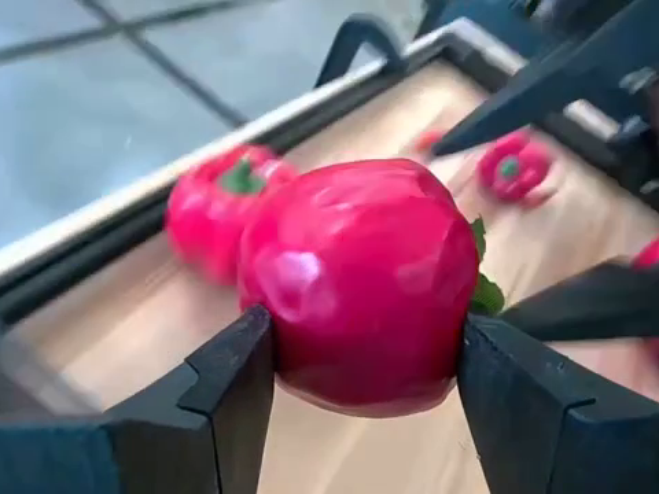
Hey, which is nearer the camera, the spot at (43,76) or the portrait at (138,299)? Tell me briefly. I can't find the portrait in this picture.
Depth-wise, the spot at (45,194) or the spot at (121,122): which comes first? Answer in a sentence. In this photo, of the spot at (45,194) and the spot at (121,122), the one closer to the camera is the spot at (45,194).
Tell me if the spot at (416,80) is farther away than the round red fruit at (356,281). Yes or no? Yes
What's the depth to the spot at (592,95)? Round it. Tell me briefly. The spot at (592,95) is at a depth of 13 cm.
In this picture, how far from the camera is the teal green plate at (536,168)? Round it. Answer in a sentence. I'd need a view that shows the teal green plate, and this one doesn't.
